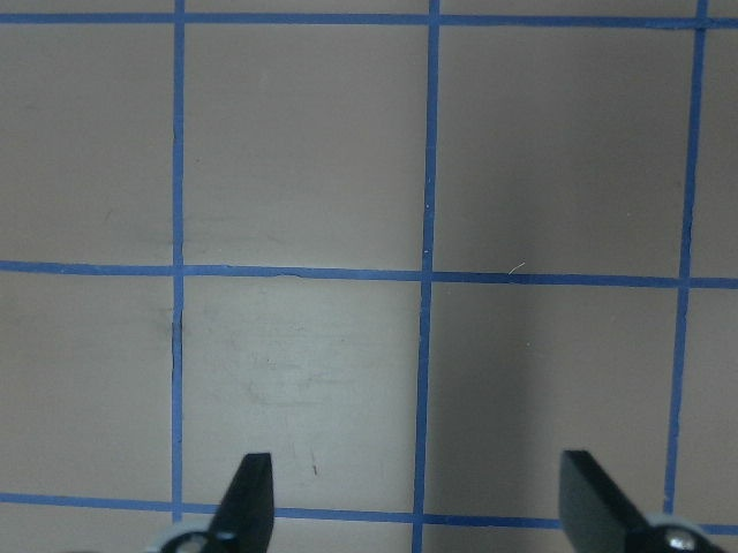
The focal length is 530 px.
The surface at (535, 485) has a depth from the camera of 51.7 centimetres.
Out of the surface at (234, 487) and the surface at (518, 324), closest to the camera is the surface at (234, 487).
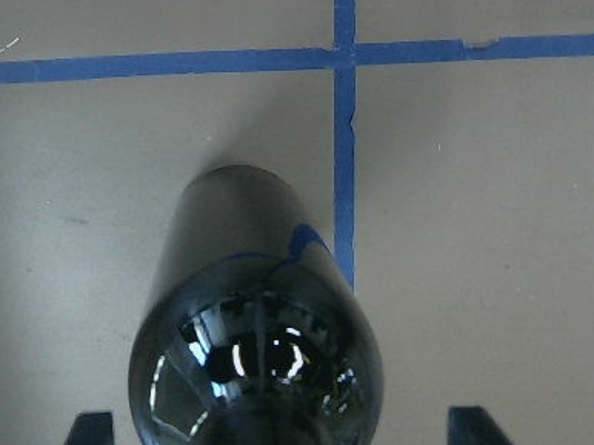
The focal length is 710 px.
The surface at (573, 74) has a depth from the camera of 34.1 centimetres.
Out of the surface at (119, 171) and the surface at (303, 422), closest to the camera is the surface at (303, 422).
